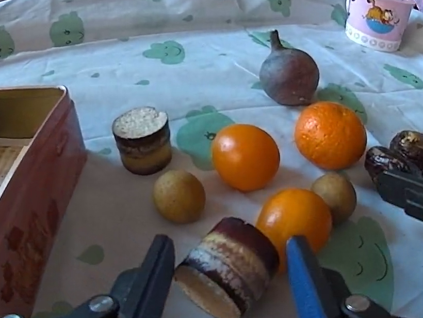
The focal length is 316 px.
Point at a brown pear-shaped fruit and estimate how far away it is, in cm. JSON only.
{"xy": [289, 72], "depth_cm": 22.4}
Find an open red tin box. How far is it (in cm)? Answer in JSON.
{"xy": [32, 223], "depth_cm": 12.1}
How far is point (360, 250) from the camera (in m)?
0.151
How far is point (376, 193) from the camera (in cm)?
18.2
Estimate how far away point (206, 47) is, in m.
0.328
